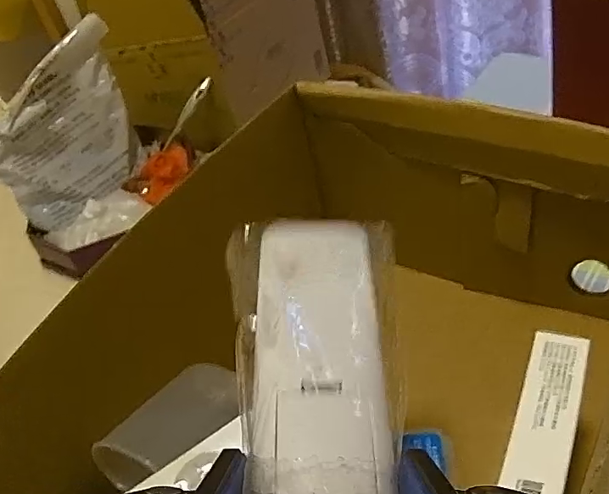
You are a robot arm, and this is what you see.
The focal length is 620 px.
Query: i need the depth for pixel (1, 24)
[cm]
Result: Roughly 122.2 cm
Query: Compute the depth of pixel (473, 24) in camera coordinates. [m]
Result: Roughly 1.469 m
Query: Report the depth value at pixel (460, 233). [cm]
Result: Roughly 36.1 cm
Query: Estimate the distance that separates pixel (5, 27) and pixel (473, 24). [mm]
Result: Roughly 1096 mm
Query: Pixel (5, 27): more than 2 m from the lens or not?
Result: No
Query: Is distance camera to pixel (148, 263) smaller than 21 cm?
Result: No
